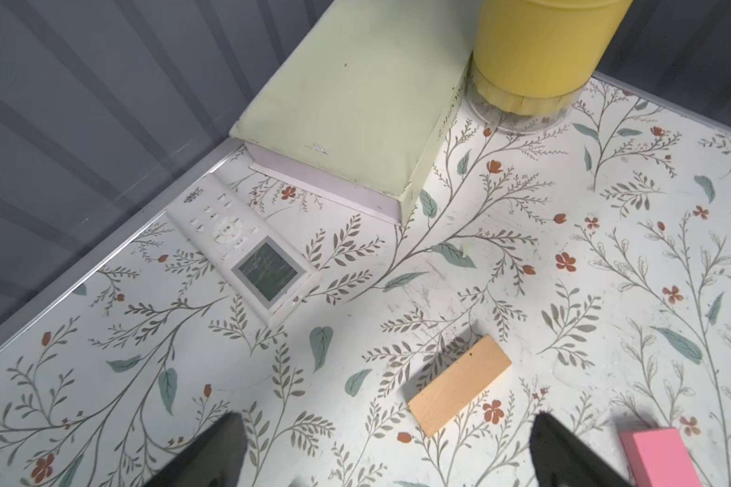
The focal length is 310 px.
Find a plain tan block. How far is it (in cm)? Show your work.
Location: (477, 369)
Edges: (418, 421), (501, 349)
Apparent size = sqrt((501 - 418)**2 + (421 - 349)**2) = 110 px
Real size ~ 7.5 cm
Distance from the camera = focal length * real size / apparent size = 310 * 7.5 / 110 = 21.1 cm
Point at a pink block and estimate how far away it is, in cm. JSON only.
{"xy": [668, 480], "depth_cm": 18.6}
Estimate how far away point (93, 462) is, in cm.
22.0
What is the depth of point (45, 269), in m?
0.298
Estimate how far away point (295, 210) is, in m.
0.297
